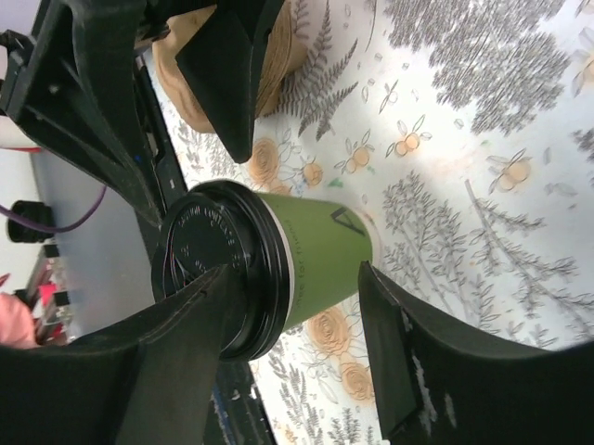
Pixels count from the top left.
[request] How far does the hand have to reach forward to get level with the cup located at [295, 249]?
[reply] Estimated 1.4 centimeters.
